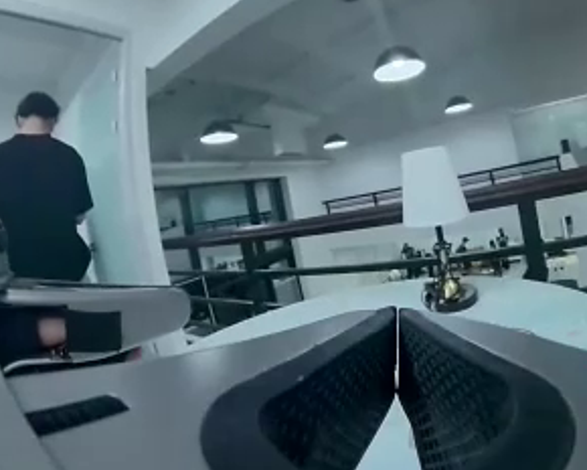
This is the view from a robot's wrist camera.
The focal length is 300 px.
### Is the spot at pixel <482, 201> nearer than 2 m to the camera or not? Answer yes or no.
Yes

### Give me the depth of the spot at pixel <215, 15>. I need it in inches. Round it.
58

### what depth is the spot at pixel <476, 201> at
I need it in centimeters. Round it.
86

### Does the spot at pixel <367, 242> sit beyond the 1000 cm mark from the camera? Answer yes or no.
No

